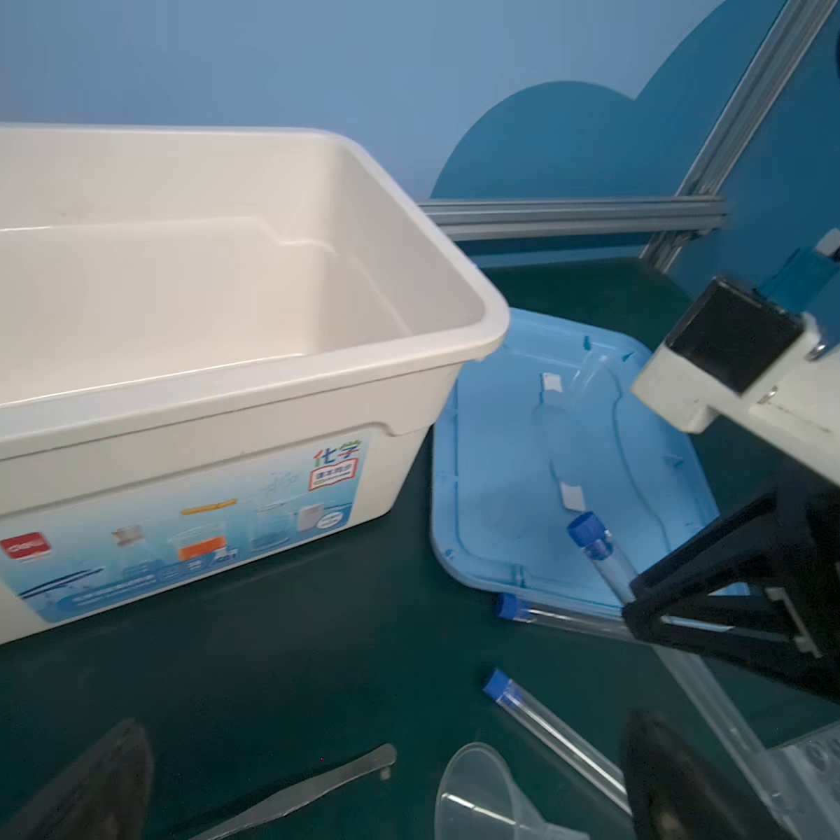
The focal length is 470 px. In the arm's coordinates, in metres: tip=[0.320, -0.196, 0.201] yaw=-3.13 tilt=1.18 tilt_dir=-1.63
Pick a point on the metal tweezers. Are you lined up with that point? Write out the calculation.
Metal tweezers: at (301, 793)
Spot straight below the gripper: (309, 837)
Gap right in the image ≈ -0.007 m
Gap up in the image ≈ 0.018 m
Image right, in the arm's axes = (cos(yaw), sin(yaw)) = (cos(-3.13), sin(-3.13)) = (-1.000, -0.012)
Image up, in the arm's axes = (-sin(yaw), cos(yaw)) = (0.012, -1.000)
Move = gap right · image right + gap up · image up = -0.007 · (-1.000, -0.012) + 0.018 · (0.012, -1.000) = (0.007, -0.018) m
Goal = tip + move = (0.320, -0.196) + (0.007, -0.018) = (0.327, -0.214) m
Length of the move = √(0.007² + (-0.018)²) = 0.019 m
Lined up (within 0.02 m)? 0.019 < 0.02, so yes
